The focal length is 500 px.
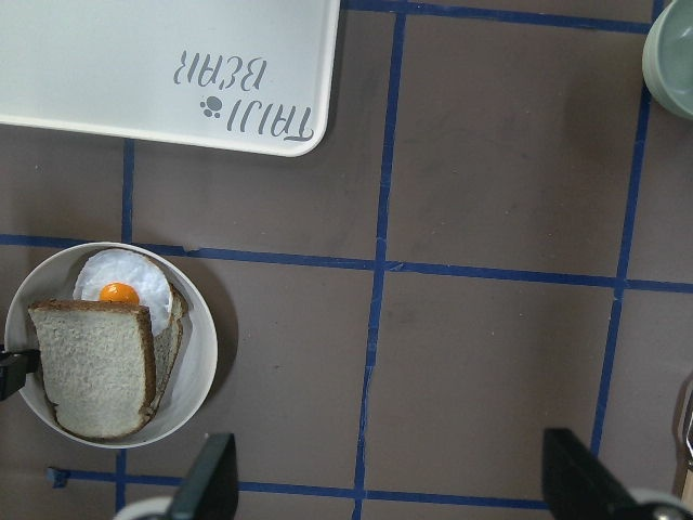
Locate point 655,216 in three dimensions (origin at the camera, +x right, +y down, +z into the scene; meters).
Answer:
(0.299, -0.043, 0.489)

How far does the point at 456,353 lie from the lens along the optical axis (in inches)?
19.86

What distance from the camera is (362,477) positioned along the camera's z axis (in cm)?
52.0

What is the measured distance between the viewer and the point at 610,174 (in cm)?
48.3

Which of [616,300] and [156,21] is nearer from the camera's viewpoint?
[156,21]

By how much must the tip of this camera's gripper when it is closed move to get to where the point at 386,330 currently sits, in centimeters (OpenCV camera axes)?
(2.5, 1.3, 34.0)

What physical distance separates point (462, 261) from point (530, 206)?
0.272 ft

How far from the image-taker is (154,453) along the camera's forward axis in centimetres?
51.8

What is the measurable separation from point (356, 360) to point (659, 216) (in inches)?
12.92

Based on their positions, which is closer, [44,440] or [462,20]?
[462,20]

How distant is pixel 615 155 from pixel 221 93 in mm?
377

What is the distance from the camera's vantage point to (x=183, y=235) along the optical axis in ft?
1.598

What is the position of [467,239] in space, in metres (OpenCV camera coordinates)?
(0.115, -0.020, 0.490)

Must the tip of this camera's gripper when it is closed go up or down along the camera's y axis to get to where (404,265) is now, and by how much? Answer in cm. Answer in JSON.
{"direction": "up", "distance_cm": 5.2}

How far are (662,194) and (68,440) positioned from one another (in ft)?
2.108

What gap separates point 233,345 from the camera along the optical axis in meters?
0.502

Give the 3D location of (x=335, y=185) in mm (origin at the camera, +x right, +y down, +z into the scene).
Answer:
(-13, -71, 481)

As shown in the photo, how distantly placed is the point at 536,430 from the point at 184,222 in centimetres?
41.0

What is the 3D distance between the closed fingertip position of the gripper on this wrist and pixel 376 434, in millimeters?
375

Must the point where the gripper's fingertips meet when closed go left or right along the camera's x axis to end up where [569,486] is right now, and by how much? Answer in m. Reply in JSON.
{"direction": "right", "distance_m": 0.044}

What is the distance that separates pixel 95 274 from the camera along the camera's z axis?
466 mm

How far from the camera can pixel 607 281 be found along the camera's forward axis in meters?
0.497

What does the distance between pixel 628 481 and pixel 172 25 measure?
0.640m

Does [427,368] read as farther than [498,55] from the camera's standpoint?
Yes

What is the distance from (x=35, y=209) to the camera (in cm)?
48.2
